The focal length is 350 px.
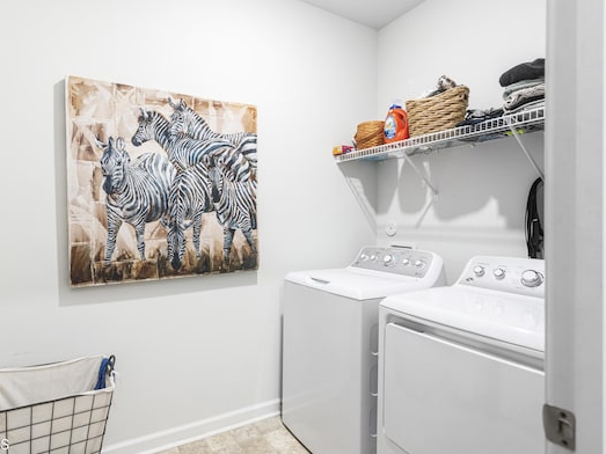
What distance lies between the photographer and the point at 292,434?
2.02 meters

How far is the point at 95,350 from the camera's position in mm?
1625

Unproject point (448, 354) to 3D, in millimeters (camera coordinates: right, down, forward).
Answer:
(492, 434, 1248)

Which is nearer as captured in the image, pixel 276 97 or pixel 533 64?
pixel 533 64

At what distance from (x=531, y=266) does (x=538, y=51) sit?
1045 mm

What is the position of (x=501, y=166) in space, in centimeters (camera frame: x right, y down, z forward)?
(104, -32, 193)

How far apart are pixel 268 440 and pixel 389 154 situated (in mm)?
1821

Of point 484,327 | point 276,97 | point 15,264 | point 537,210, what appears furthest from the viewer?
point 276,97

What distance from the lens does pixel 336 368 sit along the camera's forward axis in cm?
170

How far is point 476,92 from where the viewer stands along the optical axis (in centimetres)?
204

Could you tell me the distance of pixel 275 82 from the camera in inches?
85.0

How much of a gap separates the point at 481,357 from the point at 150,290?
148cm

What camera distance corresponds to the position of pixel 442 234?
2213mm

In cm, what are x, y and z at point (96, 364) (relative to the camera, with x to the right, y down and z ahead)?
(-98, 65, 160)

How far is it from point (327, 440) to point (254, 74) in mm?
2035

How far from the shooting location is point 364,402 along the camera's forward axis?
62.4 inches

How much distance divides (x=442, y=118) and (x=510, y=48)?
54 centimetres

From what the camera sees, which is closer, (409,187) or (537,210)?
(537,210)

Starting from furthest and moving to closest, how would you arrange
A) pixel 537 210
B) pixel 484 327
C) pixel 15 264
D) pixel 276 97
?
pixel 276 97 → pixel 537 210 → pixel 15 264 → pixel 484 327

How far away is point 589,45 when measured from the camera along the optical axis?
458 millimetres

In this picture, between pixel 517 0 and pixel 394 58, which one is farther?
pixel 394 58

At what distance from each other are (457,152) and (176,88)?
1.64 metres

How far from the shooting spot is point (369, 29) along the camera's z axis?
2.59 m
